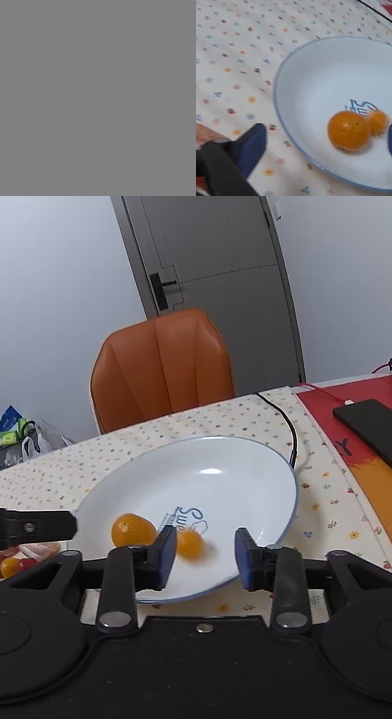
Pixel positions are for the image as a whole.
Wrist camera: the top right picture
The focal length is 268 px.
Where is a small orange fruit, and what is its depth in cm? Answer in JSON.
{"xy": [378, 121], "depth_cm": 26.1}
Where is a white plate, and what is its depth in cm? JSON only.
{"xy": [324, 69], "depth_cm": 31.3}
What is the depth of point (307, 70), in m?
0.296
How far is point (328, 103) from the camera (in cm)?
29.0
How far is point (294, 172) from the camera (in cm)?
22.1
